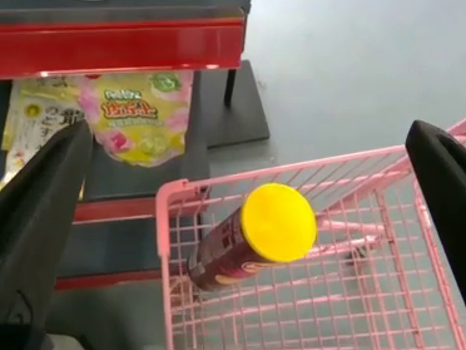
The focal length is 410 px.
**Question:** Is this statement true or false: the cart is not to the left of the yellow lid?
**Answer:** True

**Question:** If the arm must grab whichever item is horizontally nearer the right edge of the image, which does it take, the cart or the yellow lid?
**Answer:** The cart

**Question:** Is `depth(the yellow lid) - depth(the cart)` negative or positive?
**Answer:** Negative

**Question:** Viewing this photo on a small screen that starts at the top and scrolls down, which of the yellow lid or the cart comes into view last?
**Answer:** The cart

**Question:** If the photo were rotated 90 degrees clockwise, which would be further left: the yellow lid or the cart?
**Answer:** The cart

